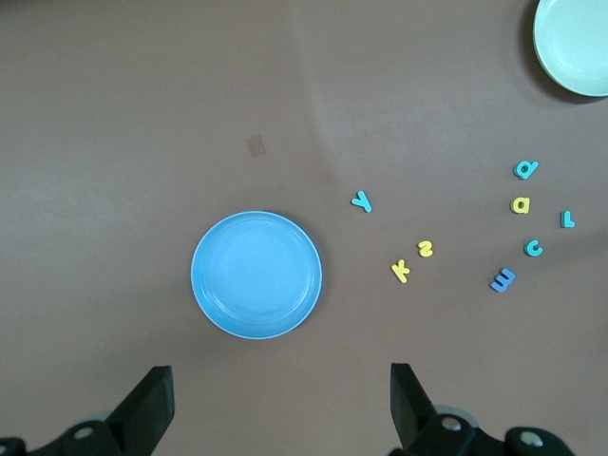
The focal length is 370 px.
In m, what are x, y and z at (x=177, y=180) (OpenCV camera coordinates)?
(-0.200, -0.080, 0.565)

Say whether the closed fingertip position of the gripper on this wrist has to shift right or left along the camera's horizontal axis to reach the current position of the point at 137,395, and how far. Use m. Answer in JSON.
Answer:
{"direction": "left", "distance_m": 0.047}

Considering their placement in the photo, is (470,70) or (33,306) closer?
(470,70)

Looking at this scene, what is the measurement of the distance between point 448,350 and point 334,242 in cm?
25.6

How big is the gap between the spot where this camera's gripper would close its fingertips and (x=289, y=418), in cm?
50.7

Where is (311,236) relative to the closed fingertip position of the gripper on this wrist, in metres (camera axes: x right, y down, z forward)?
(0.017, -0.056, 0.411)

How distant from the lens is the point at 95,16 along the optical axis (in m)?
0.538

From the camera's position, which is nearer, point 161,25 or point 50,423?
point 161,25

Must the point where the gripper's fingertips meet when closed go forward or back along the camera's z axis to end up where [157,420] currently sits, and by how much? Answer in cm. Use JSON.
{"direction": "back", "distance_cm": 3.0}

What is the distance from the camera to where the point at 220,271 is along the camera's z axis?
575 mm

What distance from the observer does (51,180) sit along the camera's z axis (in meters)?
0.564

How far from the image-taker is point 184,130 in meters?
0.556

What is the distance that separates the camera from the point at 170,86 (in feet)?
1.802

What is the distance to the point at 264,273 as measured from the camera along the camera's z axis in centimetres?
57.7

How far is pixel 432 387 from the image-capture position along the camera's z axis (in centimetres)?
60.0

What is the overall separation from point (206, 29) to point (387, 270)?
454 millimetres

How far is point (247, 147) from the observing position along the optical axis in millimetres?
560

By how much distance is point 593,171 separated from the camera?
56.1cm

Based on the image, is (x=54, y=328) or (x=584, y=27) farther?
(x=54, y=328)

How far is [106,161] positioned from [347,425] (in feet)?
1.871

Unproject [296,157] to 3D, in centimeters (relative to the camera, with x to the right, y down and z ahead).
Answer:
(-1.5, -11.4, 56.2)

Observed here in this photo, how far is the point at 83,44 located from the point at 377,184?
19.20 inches

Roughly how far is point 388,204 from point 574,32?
0.364 meters

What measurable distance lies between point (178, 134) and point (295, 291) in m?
0.301

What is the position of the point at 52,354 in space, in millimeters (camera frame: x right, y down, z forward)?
(-415, 200, 595)
